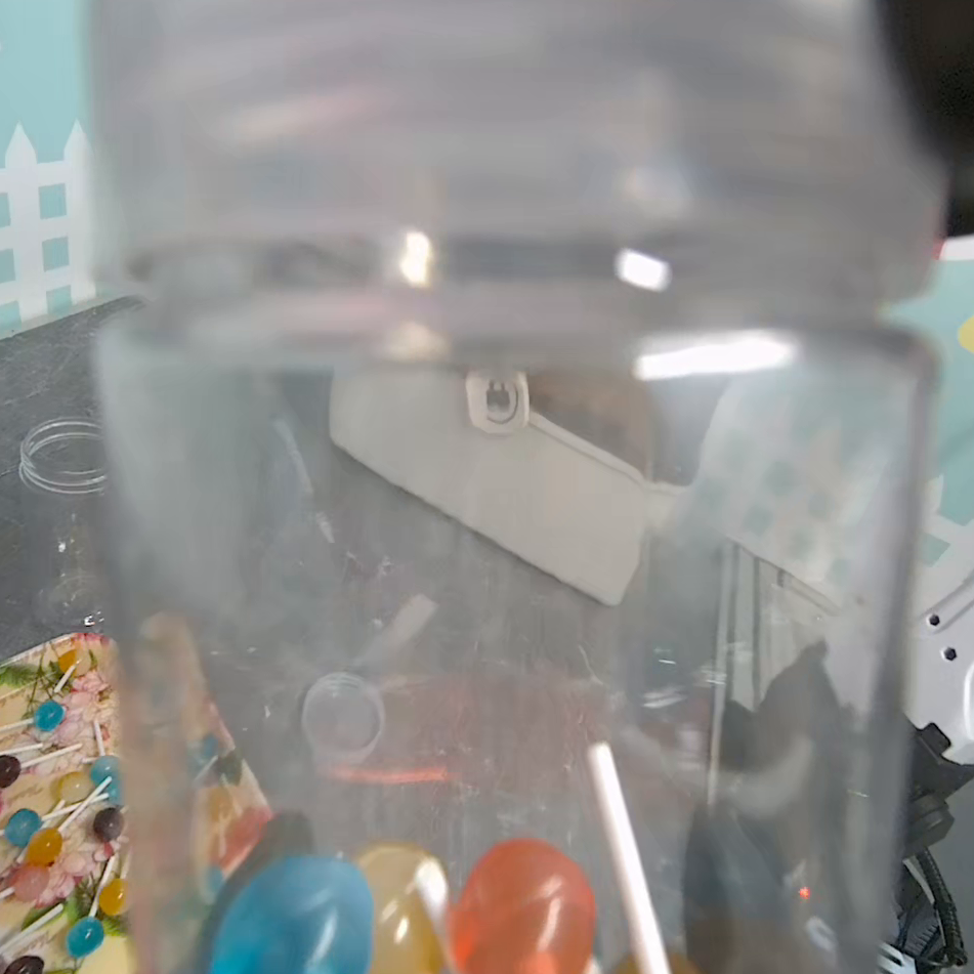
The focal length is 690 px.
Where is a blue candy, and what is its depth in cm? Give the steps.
Pixel: (292, 943)
Edge pixels: (213, 945), (368, 967)
Apparent size = √((368 - 213)² + (967 - 945)²) = 157 px
Real size ≈ 1.6 cm
Depth = focal length · real size / apparent size = 690 · 1.6 / 157 = 7.0 cm
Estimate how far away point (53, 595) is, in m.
0.473
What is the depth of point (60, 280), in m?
0.734
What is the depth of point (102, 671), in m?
0.436
